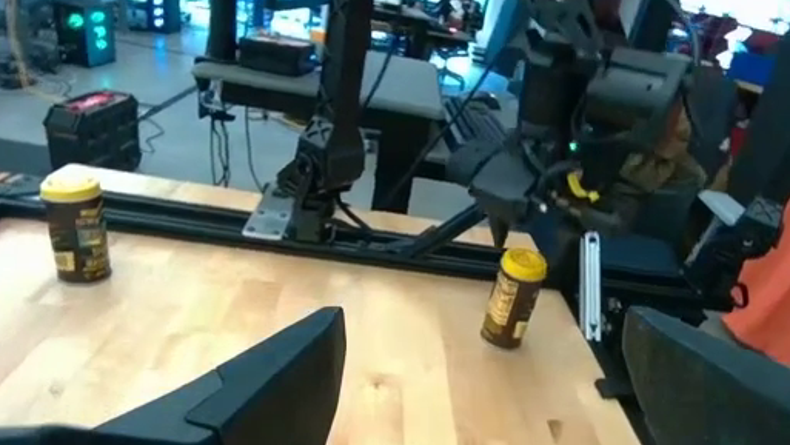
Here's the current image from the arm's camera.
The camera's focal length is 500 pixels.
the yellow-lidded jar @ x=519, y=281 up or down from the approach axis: down
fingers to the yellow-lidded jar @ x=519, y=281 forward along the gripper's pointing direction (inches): 15.4
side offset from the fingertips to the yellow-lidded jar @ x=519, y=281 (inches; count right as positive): 3.0
